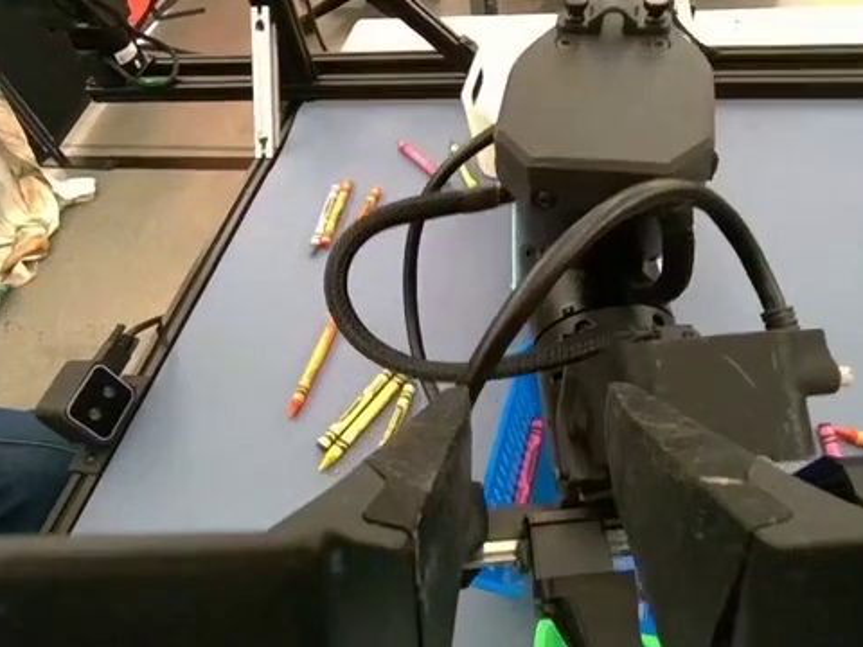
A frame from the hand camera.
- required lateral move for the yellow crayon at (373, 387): Left.
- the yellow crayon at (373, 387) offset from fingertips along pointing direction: 0.283 meters.
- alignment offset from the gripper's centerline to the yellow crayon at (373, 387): Left by 0.088 meters, down by 0.138 meters.
